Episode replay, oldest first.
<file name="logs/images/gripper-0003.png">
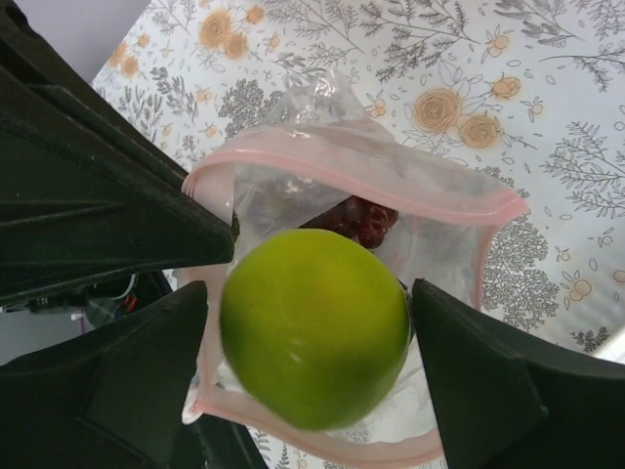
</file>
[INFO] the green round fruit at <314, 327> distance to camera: 11.6 centimetres.
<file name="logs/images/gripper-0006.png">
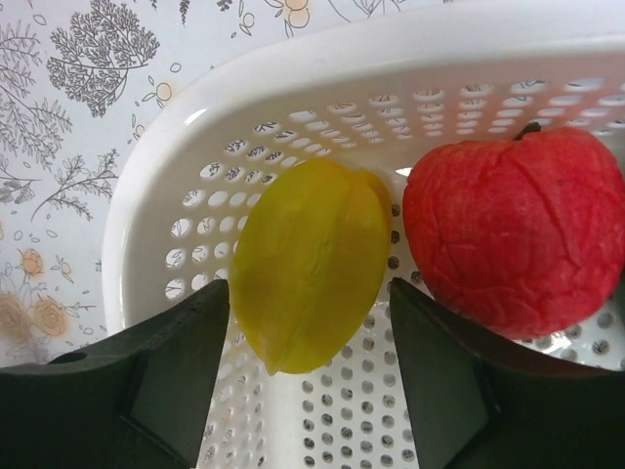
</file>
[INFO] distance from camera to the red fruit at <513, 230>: 9.7 centimetres.
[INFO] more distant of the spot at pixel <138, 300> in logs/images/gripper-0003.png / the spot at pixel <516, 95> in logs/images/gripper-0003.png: The spot at pixel <138, 300> in logs/images/gripper-0003.png.
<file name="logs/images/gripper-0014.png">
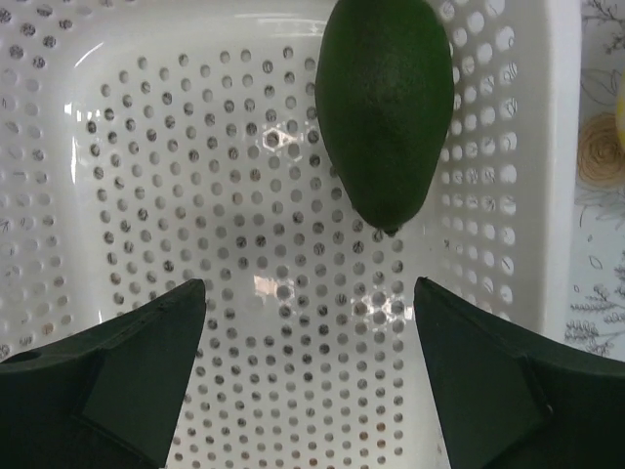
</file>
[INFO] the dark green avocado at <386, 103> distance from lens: 14.6 centimetres.
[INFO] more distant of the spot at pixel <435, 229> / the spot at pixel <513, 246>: The spot at pixel <435, 229>.
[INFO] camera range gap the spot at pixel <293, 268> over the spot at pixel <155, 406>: 11.0 centimetres.
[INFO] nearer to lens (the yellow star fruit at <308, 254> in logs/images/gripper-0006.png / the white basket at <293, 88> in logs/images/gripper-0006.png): The white basket.
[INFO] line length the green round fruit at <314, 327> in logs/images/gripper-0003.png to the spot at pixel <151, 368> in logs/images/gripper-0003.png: 4.6 centimetres.
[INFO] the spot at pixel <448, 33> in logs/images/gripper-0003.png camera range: 32.7 centimetres.
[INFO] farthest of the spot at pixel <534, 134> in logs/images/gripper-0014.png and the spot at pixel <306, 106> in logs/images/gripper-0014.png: The spot at pixel <306, 106> in logs/images/gripper-0014.png.
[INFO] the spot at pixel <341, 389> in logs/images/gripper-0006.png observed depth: 19.6 centimetres.
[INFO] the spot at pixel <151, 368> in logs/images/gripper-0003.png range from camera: 9.8 centimetres.
